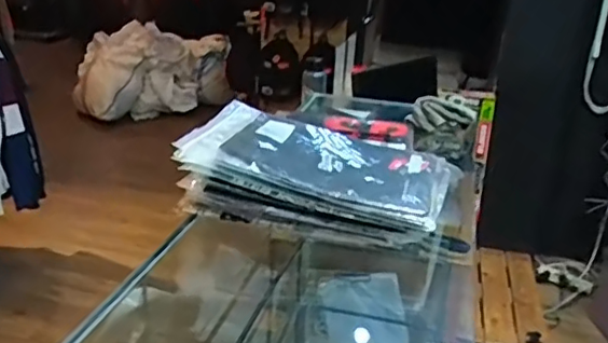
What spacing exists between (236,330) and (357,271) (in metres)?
0.364

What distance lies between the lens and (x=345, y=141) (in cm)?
103.9

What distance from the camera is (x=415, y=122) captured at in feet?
4.740

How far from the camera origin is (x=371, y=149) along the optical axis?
40.69 inches

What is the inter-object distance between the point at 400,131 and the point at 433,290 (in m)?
0.537

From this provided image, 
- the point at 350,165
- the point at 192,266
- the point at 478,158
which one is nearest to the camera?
the point at 350,165

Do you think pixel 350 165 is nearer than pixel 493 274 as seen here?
Yes

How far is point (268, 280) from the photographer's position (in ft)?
5.418

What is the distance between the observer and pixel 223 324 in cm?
167.1

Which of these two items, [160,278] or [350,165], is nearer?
[350,165]

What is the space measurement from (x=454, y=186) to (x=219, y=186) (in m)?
0.996

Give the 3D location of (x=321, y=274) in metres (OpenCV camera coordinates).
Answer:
(0.051, 0.294, 1.819)

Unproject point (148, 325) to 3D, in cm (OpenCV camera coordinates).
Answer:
(-49.1, 48.4, 201.1)

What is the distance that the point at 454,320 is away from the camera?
181.1 centimetres

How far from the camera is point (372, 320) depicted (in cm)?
173.1

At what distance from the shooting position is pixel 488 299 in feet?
6.847

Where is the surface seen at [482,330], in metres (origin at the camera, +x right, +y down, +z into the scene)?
(0.531, 0.473, 1.890)

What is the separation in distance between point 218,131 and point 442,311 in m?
0.973

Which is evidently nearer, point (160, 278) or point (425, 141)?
point (425, 141)

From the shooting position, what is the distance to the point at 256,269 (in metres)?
1.642

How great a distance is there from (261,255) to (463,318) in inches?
23.78

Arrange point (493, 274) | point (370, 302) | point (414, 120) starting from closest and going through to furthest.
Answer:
point (414, 120), point (370, 302), point (493, 274)

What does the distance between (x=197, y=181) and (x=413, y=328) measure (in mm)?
1011
